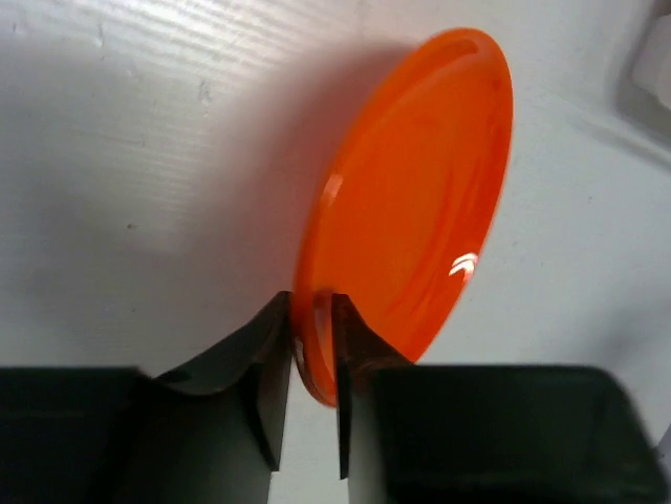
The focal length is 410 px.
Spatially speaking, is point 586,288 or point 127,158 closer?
point 127,158

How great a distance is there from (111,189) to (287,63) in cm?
7.3

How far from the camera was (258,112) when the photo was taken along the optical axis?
0.14m

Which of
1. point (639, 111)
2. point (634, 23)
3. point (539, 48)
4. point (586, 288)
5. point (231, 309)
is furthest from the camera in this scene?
point (586, 288)

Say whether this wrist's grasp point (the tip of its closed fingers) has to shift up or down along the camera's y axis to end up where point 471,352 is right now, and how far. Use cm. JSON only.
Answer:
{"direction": "down", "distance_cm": 4.8}

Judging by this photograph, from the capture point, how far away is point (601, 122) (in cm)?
24.2

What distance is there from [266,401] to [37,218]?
0.321 feet

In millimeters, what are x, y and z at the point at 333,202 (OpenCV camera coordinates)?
(2, -20, 155)

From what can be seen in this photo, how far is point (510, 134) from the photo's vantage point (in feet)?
0.62

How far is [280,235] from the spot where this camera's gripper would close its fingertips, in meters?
0.04

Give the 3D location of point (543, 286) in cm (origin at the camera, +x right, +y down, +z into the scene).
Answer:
(15.1, 2.1, 28.7)

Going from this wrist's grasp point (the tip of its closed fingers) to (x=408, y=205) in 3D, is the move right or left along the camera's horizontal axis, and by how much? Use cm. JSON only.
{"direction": "right", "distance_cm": 4.2}

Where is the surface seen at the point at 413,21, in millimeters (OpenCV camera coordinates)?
(34, -91, 159)

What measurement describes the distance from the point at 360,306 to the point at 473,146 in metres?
0.09

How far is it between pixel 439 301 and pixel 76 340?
16.3 cm

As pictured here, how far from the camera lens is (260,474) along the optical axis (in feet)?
0.25

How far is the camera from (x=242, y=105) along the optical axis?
142 millimetres

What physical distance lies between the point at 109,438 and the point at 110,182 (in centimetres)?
11.9

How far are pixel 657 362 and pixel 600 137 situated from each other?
381 millimetres

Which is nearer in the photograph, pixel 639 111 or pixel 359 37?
pixel 359 37

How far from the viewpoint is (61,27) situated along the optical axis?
0.11 m

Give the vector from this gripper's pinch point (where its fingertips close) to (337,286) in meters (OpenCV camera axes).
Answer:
(0.009, -0.004, 0.020)

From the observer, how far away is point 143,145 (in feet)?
0.43

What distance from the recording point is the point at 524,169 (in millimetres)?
226

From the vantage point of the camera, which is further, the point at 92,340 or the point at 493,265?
the point at 493,265

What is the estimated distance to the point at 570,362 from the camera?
363 mm

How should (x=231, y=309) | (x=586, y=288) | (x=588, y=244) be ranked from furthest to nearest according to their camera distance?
(x=586, y=288) > (x=588, y=244) > (x=231, y=309)
